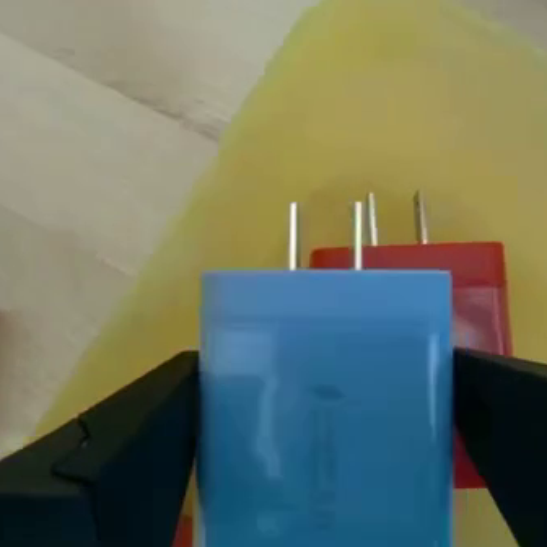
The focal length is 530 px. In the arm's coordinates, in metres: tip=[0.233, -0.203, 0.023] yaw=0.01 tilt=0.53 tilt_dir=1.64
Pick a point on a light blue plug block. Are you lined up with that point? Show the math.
Light blue plug block: at (323, 399)
Where the gripper would land: (331, 374)
Gap right in the image ≈ -0.002 m
Gap up in the image ≈ -0.004 m
Image right, in the arm's axes = (cos(yaw), sin(yaw)) = (cos(0.01), sin(0.01)) = (1.000, 0.010)
Image up, in the arm's axes = (-sin(yaw), cos(yaw)) = (-0.010, 1.000)
Move = gap right × image right + gap up × image up = -0.002 × (1.000, 0.010) + (-0.004) × (-0.010, 1.000) = (-0.002, -0.004) m
Target = tip + move = (0.233, -0.203) + (-0.002, -0.004) = (0.231, -0.207) m
Distance to move = √((-0.002)² + (-0.004)²) = 0.004 m
Lined up (within 0.02 m)? 0.004 < 0.02, so yes
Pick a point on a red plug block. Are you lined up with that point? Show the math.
Red plug block: at (481, 295)
Where the gripper would land: (331, 374)
Gap right in the image ≈ 0.033 m
Gap up in the image ≈ 0.017 m
Image right, in the arm's axes = (cos(yaw), sin(yaw)) = (cos(0.01), sin(0.01)) = (1.000, 0.010)
Image up, in the arm's axes = (-sin(yaw), cos(yaw)) = (-0.010, 1.000)
Move = gap right × image right + gap up × image up = 0.033 × (1.000, 0.010) + 0.017 × (-0.010, 1.000) = (0.033, 0.017) m
Target = tip + move = (0.233, -0.203) + (0.033, 0.017) = (0.266, -0.186) m
Distance to move = √(0.033² + 0.017²) = 0.037 m
Lined up (within 0.02 m)? 0.037 ≥ 0.02, so no
